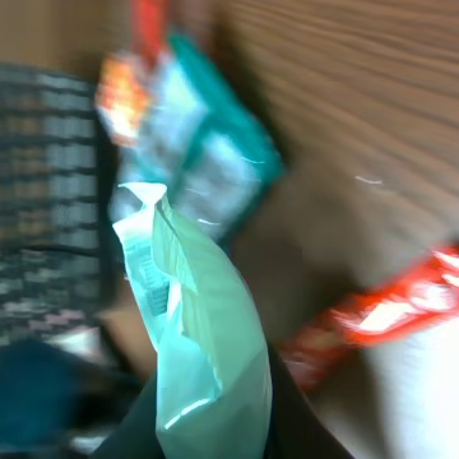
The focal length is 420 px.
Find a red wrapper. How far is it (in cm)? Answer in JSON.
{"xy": [443, 288], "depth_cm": 20.8}
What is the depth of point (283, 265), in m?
0.314
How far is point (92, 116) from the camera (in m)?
0.479
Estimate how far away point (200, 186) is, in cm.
33.4
